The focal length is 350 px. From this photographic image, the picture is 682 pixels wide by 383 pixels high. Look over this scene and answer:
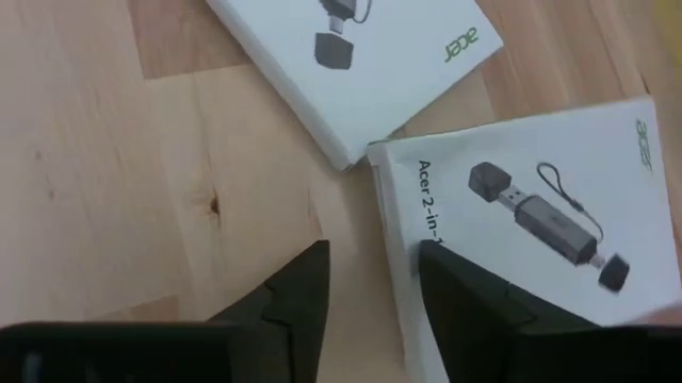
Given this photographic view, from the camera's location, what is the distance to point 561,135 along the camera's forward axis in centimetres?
11.7

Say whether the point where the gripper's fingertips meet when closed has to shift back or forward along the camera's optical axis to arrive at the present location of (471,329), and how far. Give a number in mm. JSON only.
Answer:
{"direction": "back", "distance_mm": 37}

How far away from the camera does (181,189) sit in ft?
0.37

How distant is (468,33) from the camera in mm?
128

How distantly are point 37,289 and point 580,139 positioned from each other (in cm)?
17.9

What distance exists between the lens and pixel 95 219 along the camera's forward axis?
107 millimetres

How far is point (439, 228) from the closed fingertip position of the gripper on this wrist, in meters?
0.02

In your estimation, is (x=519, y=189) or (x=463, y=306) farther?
(x=519, y=189)

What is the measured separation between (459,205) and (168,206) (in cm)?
9.3

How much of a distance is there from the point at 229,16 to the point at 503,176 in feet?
0.34

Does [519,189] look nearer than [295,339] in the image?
No

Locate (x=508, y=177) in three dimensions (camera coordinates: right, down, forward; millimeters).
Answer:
(54, -5, 111)

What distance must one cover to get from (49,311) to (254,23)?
107 millimetres

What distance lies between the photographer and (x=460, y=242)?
0.11m

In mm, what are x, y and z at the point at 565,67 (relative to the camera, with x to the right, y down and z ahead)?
(104, -59, 159)

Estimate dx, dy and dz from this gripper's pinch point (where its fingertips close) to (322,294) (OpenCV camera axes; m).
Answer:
(-0.016, 0.007, -0.020)

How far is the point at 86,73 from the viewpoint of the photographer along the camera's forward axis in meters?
0.11

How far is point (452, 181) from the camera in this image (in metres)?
0.11

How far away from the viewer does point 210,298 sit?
0.11m

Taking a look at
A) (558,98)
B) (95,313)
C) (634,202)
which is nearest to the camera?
(95,313)

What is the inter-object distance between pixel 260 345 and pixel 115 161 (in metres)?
0.10

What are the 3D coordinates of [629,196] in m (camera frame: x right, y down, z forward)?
(0.105, 0.001, 0.126)

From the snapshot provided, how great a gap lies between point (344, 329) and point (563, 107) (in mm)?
136

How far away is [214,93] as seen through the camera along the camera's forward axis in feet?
0.40

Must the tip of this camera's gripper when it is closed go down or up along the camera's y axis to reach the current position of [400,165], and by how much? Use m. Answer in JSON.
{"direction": "up", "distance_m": 0.027}

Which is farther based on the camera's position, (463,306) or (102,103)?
(102,103)

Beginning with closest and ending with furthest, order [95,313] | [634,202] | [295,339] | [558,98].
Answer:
[295,339] → [95,313] → [634,202] → [558,98]
